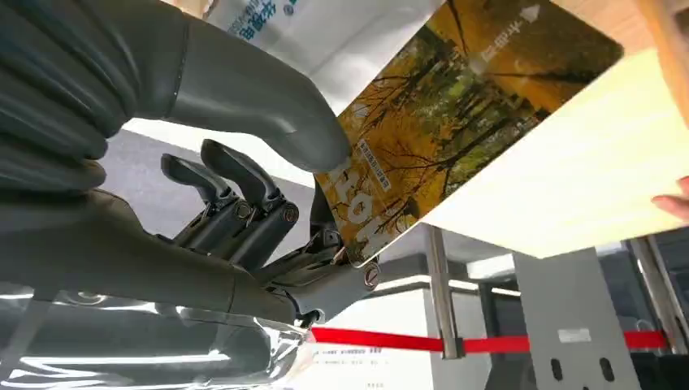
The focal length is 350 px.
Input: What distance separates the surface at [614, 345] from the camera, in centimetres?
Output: 78.0
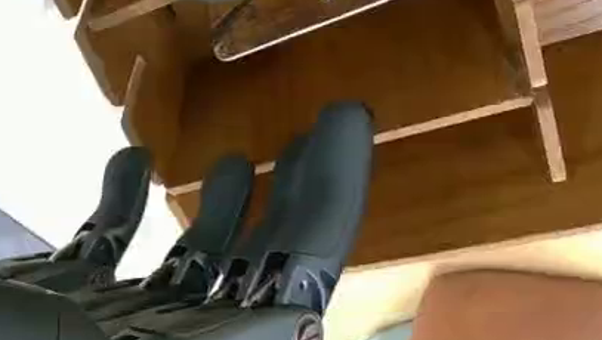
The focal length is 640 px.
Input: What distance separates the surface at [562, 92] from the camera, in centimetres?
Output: 18.9
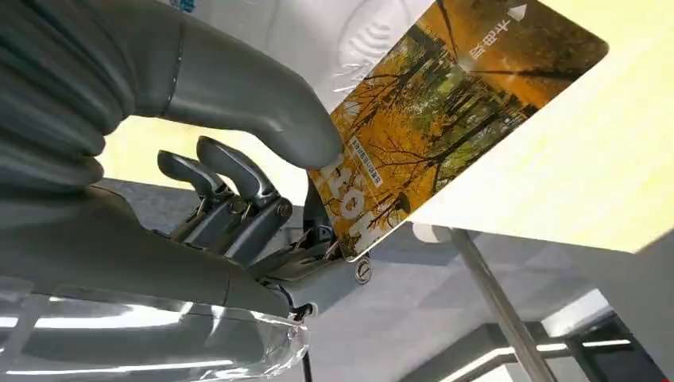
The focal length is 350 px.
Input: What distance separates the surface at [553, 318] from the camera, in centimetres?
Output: 267.2
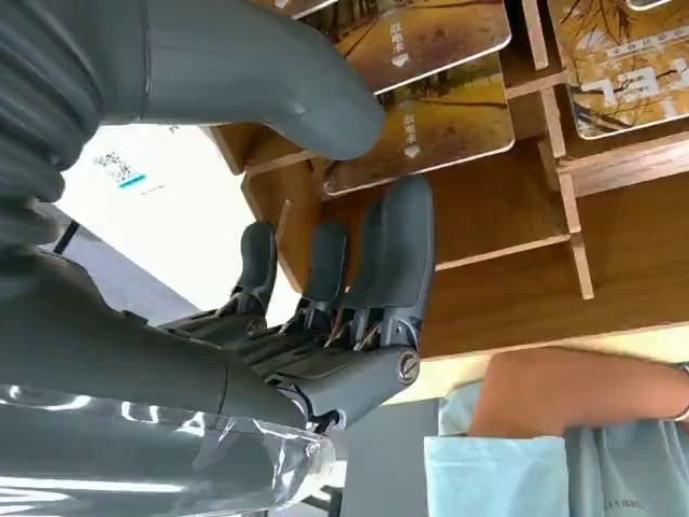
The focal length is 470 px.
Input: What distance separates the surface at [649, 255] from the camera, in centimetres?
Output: 16.2
